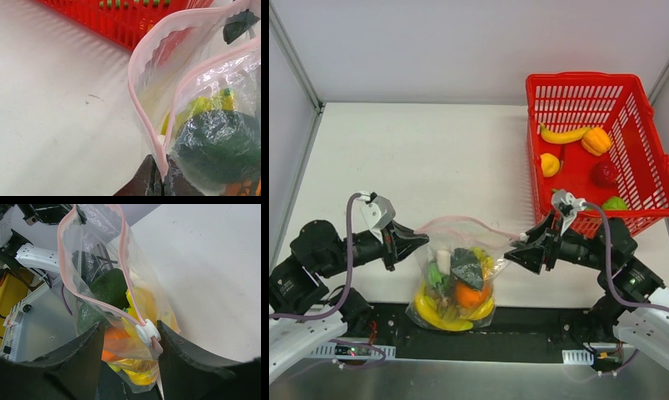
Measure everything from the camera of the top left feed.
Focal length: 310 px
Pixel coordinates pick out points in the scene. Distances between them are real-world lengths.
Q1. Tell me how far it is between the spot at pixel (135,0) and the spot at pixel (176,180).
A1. 376 mm

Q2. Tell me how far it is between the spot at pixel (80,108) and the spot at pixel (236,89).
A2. 338 mm

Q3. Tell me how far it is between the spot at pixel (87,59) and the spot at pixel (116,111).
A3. 113 mm

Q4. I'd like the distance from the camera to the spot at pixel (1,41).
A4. 532 mm

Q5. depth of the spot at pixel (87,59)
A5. 526 mm

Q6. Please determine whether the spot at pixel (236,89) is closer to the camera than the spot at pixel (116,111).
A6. yes

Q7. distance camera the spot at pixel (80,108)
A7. 472 mm

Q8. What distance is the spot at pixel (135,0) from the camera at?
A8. 437 mm

